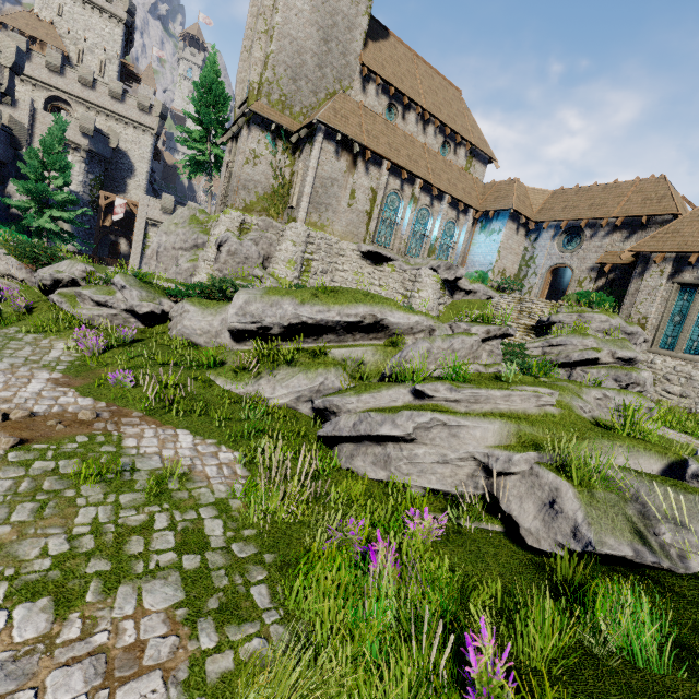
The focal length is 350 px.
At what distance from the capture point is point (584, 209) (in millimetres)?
24875

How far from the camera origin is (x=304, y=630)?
3773 millimetres

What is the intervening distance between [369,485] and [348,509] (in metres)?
1.29

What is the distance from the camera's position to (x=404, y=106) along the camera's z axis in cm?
2620

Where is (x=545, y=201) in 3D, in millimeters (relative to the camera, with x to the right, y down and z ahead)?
(15724, -11869, 28031)

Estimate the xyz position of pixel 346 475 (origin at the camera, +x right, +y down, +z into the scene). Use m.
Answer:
(-0.06, 2.65, 7.34)

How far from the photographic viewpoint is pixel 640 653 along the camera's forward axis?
11.1 ft

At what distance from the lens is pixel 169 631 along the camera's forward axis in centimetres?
342

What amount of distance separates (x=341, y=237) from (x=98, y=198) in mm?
39676

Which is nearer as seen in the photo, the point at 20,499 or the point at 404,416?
the point at 20,499

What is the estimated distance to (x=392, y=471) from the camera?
7016mm

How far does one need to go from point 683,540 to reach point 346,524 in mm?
4381

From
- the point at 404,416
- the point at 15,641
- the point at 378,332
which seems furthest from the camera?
the point at 378,332

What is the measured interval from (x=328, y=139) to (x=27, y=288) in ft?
56.2

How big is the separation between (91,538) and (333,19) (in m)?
29.4

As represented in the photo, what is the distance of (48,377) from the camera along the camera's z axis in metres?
8.53

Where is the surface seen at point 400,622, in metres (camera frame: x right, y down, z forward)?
(0.59, 3.18, 4.08)

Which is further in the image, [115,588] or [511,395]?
[511,395]

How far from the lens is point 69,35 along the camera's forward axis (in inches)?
1938

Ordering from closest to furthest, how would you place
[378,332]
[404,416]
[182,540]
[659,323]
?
1. [182,540]
2. [404,416]
3. [378,332]
4. [659,323]

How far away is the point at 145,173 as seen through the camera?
157 feet

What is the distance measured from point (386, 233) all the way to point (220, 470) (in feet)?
69.2
